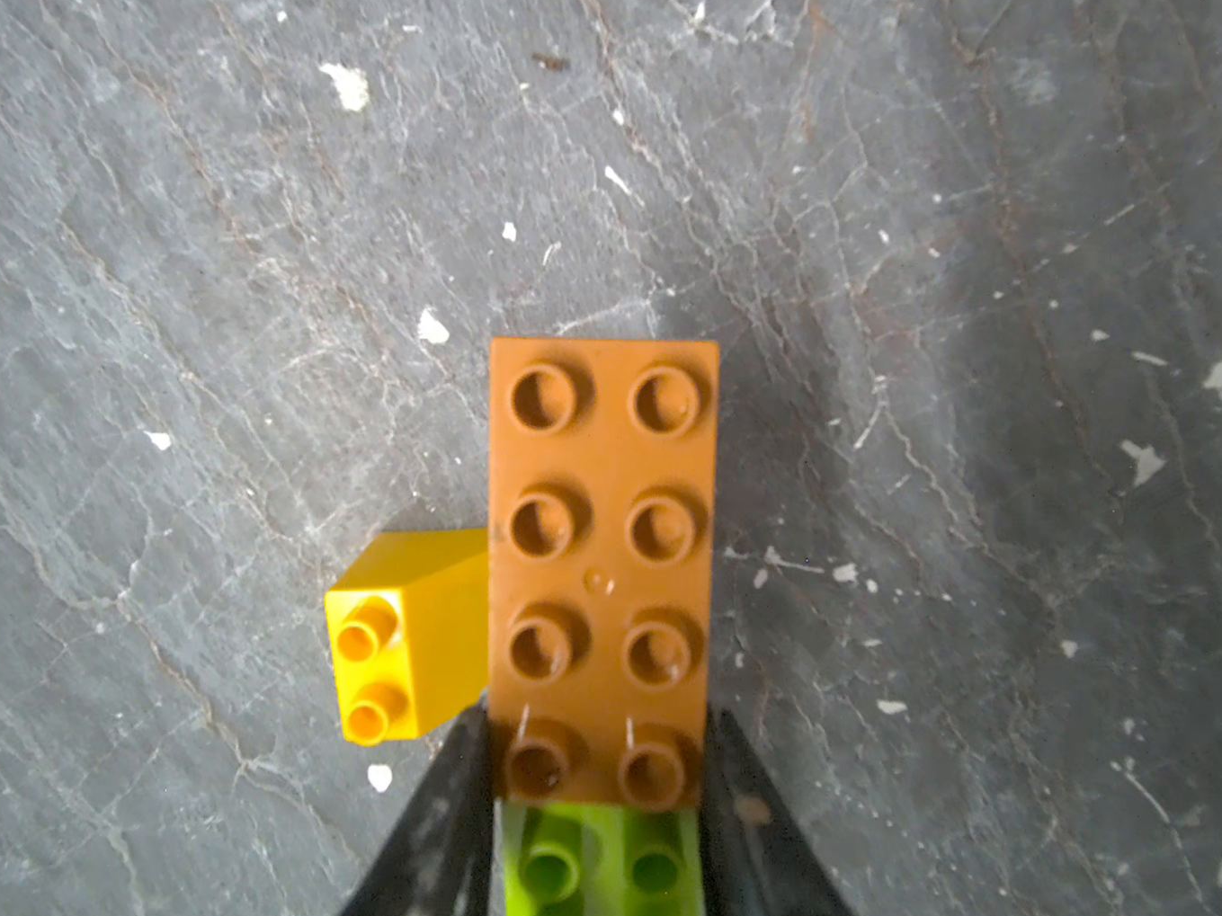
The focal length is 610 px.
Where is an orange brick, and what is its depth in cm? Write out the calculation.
Location: (598, 410)
Edges: (590, 802), (605, 342)
Span in pixels = sqrt((605 - 590)**2 + (802 - 342)**2) = 460 px
Real span ~ 6.0 cm
Depth = focal length * real span / span in pixels = 610 * 6.0 / 460 = 8.0 cm
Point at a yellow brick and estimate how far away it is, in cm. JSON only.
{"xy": [406, 605], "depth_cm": 12.3}
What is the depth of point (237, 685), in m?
0.16
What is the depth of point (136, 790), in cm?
16.3
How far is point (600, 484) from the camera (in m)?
0.08
